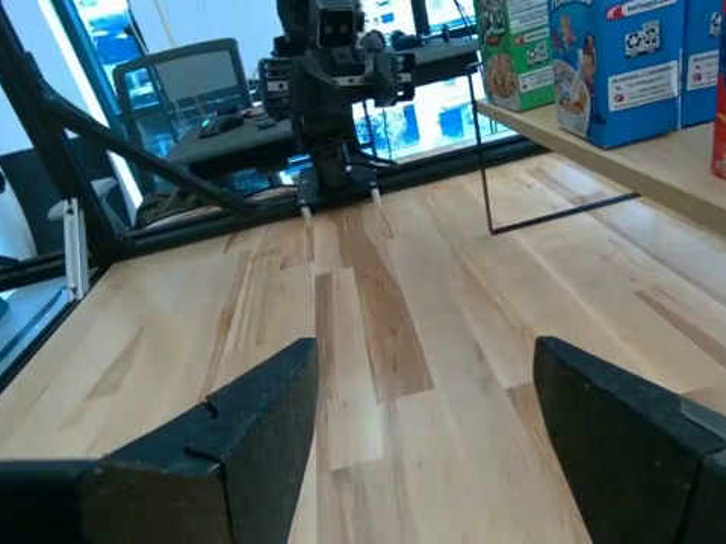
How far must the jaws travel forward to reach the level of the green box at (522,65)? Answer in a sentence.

The green box at (522,65) lies ahead of the gripper tips, along the gripper axis, by 316mm.

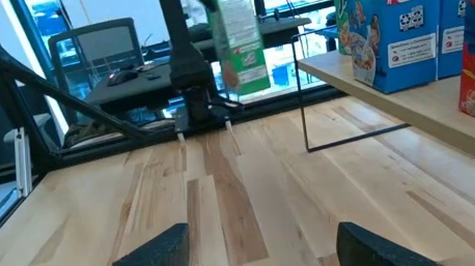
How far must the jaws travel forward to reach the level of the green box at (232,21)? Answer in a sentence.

The green box at (232,21) lies ahead of the gripper tips, along the gripper axis, by 335mm.

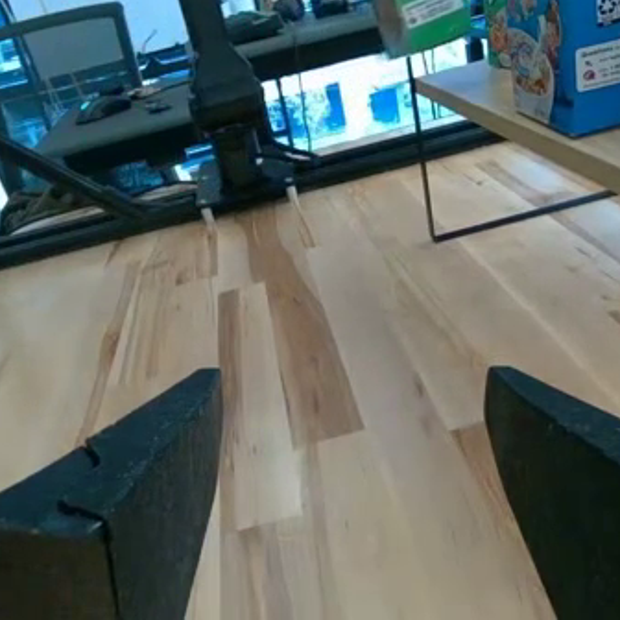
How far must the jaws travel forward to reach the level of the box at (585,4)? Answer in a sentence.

The box at (585,4) lies ahead of the gripper tips, along the gripper axis, by 176mm.

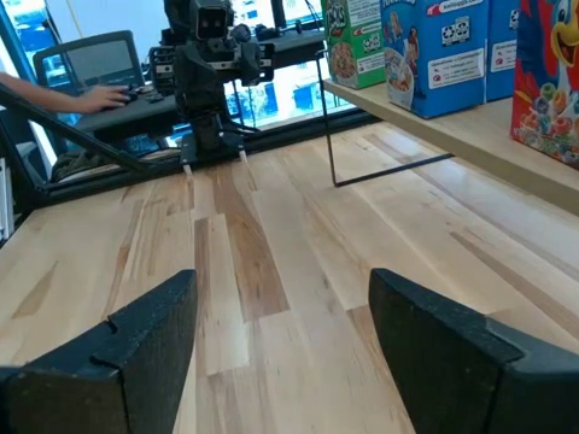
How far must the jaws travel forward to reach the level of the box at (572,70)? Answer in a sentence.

The box at (572,70) lies ahead of the gripper tips, along the gripper axis, by 79mm.

